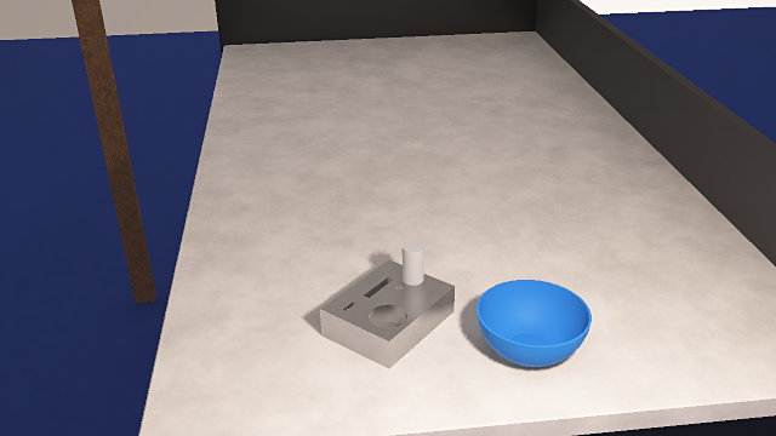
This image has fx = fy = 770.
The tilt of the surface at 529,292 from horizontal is 75 degrees.
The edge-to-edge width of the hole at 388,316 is 0.045 metres.
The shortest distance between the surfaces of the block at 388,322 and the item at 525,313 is 0.049 metres.
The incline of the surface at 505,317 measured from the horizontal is 50 degrees.
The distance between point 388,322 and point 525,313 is 0.169 metres.
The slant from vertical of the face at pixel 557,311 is 30 degrees.
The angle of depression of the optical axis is 29 degrees.
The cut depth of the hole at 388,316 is 0.026 metres.
